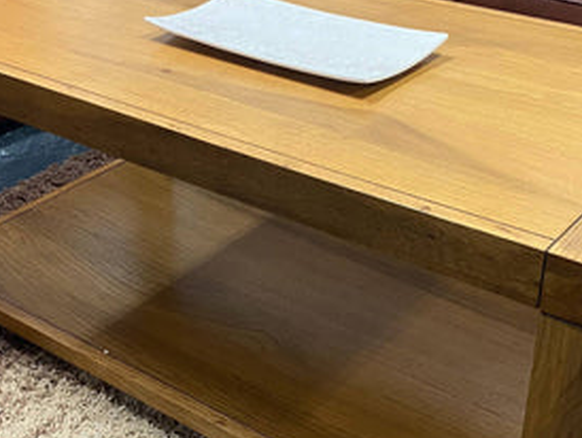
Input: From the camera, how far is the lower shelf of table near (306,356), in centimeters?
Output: 185 centimeters
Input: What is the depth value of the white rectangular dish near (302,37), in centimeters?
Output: 174 centimeters
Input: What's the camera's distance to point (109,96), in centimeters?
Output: 163 centimeters
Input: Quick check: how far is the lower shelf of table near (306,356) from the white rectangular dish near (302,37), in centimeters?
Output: 38 centimeters
